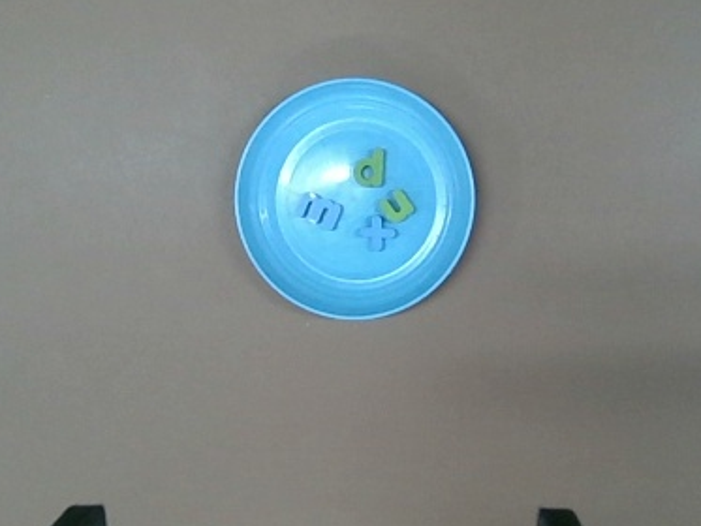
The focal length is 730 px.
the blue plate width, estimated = 20 centimetres
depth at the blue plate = 62 centimetres
